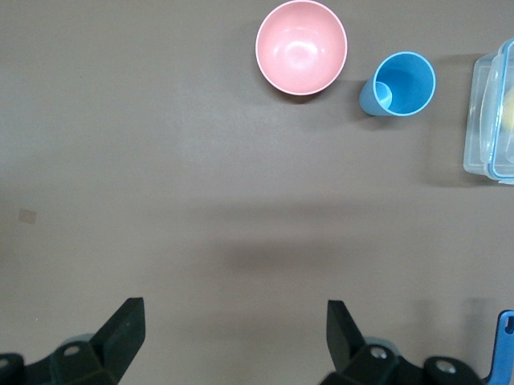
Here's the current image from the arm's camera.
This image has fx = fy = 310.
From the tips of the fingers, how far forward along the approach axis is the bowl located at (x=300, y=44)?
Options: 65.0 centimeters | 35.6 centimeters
35.6 centimeters
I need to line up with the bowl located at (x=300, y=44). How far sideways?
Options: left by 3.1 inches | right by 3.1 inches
right by 3.1 inches
